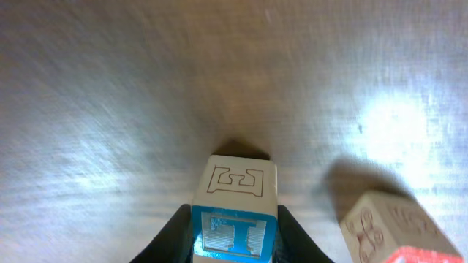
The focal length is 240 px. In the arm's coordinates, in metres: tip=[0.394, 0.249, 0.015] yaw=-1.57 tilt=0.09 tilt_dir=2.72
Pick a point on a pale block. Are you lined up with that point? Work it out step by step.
Pale block: at (235, 204)
Going straight down, the gripper lands at: (231, 217)
Error right in the image ≈ 0.002 m
Error up in the image ≈ 0.015 m
Image right, in the arm's axes = (cos(yaw), sin(yaw)) = (cos(-1.57), sin(-1.57)) = (0.001, -1.000)
Image up, in the arm's axes = (-sin(yaw), cos(yaw)) = (1.000, 0.001)
Move = error right · image right + error up · image up = 0.002 · (0.001, -1.000) + 0.015 · (1.000, 0.001) = (0.015, -0.002) m
Target = tip + move = (0.394, 0.249) + (0.015, -0.002) = (0.409, 0.247) m
Length of the move = √(0.015² + (-0.002)²) = 0.015 m
Lined up (within 0.02 m)? 0.015 < 0.02, so yes
